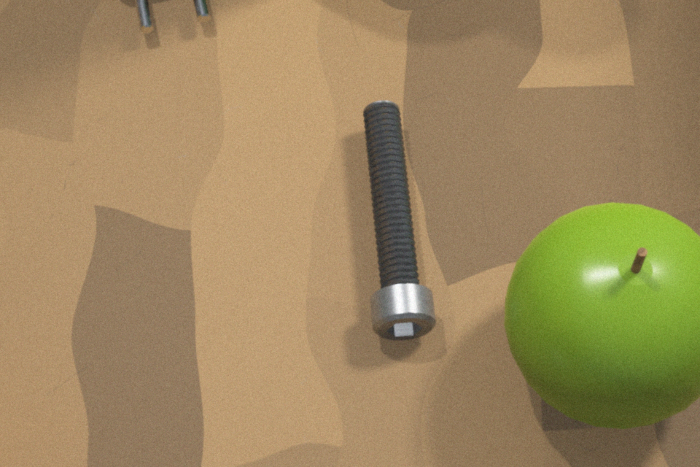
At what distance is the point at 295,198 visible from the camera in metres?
0.436

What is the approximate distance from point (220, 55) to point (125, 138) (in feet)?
0.142

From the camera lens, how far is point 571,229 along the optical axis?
37.3 centimetres

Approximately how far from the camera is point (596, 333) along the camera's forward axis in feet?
1.172

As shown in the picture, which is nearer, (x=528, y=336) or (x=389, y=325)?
(x=528, y=336)

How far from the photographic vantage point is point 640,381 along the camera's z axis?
35.9 centimetres

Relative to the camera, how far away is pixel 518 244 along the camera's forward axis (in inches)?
16.85

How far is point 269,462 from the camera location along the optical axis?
397 millimetres

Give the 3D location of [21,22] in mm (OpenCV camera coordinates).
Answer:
(-110, -71, 468)

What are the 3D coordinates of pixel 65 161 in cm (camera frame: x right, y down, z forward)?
(-9.1, -2.3, 44.3)

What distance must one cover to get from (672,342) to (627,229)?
0.106 ft

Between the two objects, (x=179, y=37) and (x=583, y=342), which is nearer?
(x=583, y=342)

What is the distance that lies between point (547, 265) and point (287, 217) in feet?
0.319

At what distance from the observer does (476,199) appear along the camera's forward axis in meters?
0.436

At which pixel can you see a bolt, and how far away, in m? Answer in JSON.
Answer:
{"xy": [394, 230], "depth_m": 0.414}

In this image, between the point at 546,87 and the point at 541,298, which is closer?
the point at 541,298

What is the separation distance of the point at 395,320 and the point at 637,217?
0.075 metres

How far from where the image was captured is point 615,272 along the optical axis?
36.0 centimetres
